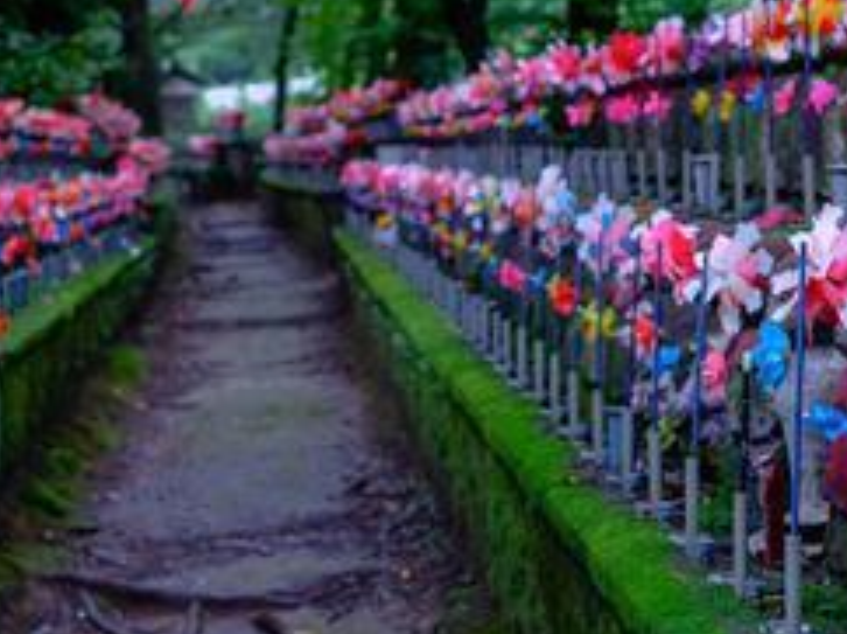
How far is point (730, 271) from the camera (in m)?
3.668
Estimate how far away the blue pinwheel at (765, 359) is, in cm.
331.2
